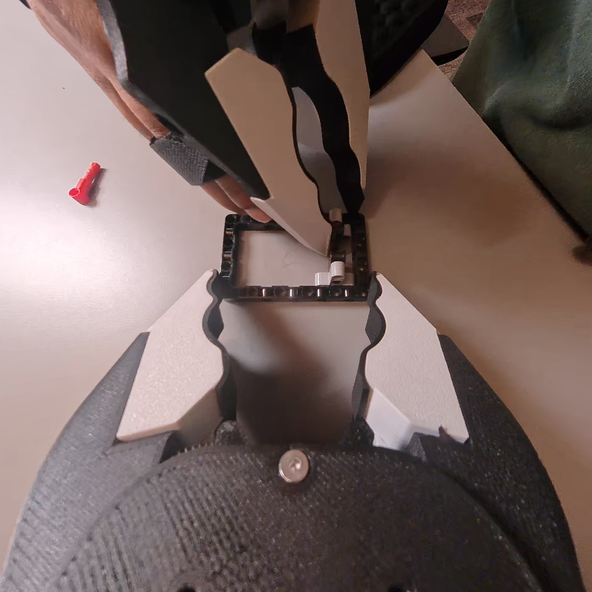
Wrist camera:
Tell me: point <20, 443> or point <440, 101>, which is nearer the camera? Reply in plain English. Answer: Of point <20, 443> and point <440, 101>, nearest the camera position is point <20, 443>.
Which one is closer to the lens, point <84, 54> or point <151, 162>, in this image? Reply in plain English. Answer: In the comparison between point <84, 54> and point <151, 162>, the closer to the camera is point <84, 54>.
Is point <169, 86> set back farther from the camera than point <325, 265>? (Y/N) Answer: N
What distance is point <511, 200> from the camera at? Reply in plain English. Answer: The range from the camera to point <511, 200> is 0.167 metres.
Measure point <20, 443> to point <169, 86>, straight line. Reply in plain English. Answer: distance from point <20, 443> to point <169, 86> is roughly 0.185 metres
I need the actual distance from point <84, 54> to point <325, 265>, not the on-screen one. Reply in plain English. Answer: Point <84, 54> and point <325, 265> sit about 0.131 metres from each other.
